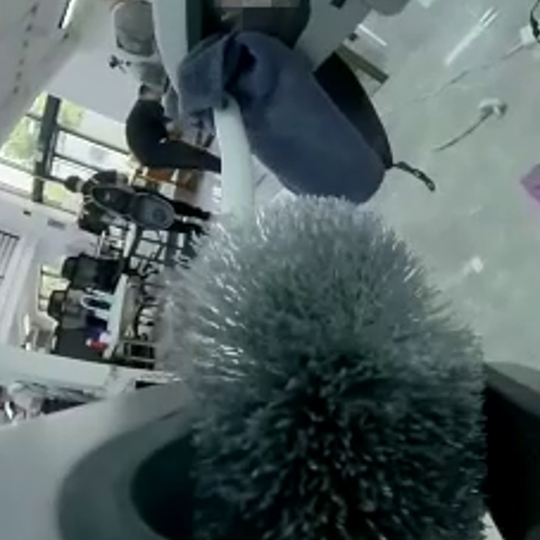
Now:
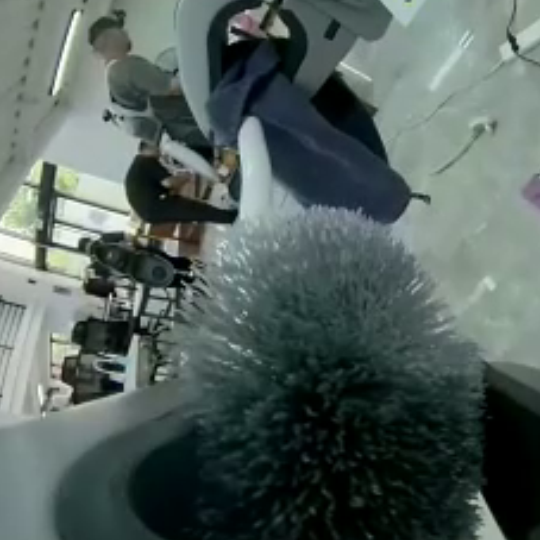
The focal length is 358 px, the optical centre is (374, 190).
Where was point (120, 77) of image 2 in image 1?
[126, 21]
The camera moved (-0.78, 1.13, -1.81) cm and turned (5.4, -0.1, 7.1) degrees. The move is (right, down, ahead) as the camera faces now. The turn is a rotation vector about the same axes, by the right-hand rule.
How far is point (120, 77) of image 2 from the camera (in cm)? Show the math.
Match in image 1: (126, 21)
Lens distortion: too large to triangulate
Depth ≈ 154.6 cm
